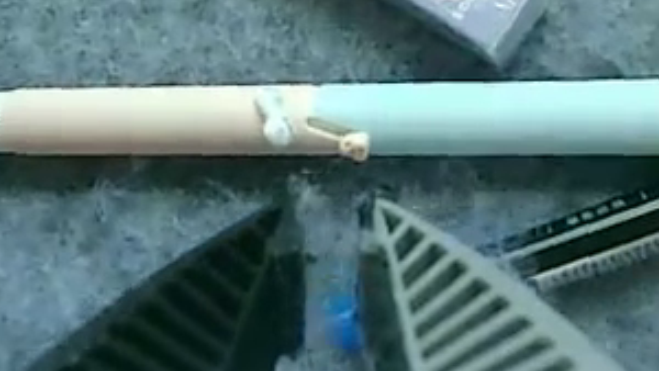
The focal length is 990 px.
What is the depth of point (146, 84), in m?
0.193
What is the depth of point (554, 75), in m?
0.176
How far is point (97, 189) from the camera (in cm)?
19.0
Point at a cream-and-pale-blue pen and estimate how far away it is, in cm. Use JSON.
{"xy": [594, 117], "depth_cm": 16.4}
